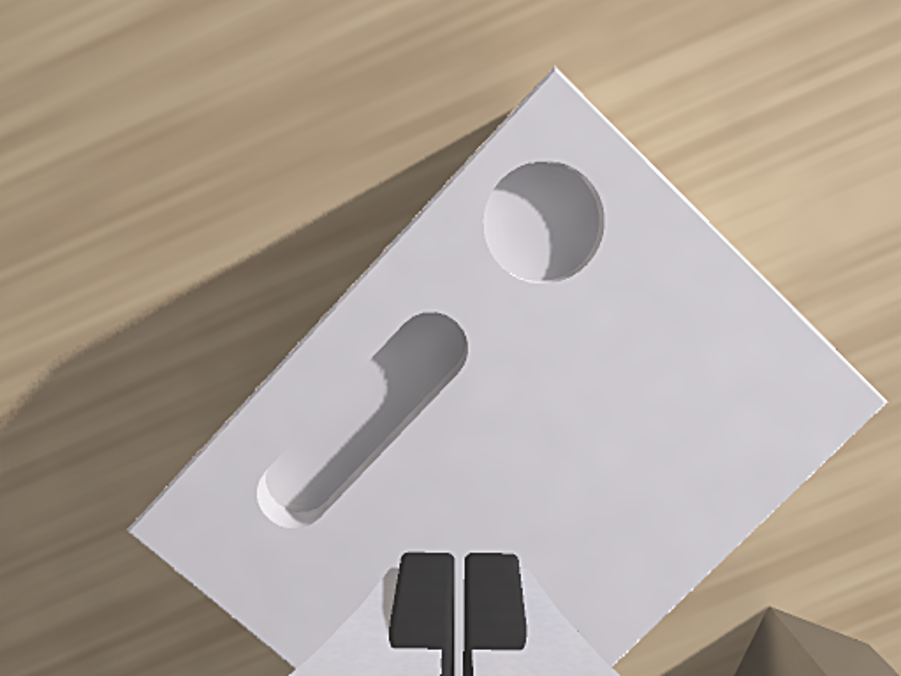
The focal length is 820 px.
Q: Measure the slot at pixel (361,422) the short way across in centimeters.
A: 1.1
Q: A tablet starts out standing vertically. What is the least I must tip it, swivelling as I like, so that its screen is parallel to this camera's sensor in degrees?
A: 80
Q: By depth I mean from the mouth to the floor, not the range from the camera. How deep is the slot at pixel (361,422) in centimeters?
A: 0.7
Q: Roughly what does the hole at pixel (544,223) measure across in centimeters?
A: 1.8
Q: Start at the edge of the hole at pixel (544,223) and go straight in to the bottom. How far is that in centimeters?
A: 0.4
